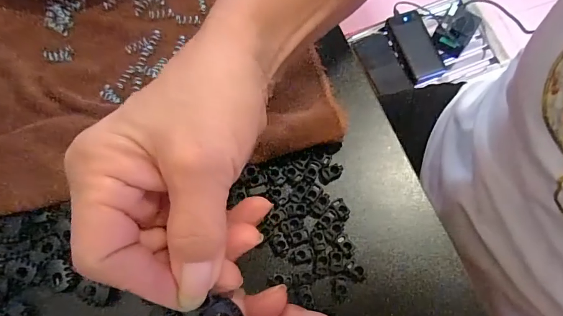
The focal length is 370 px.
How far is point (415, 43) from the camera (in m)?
0.78
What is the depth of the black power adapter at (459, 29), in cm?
78.7
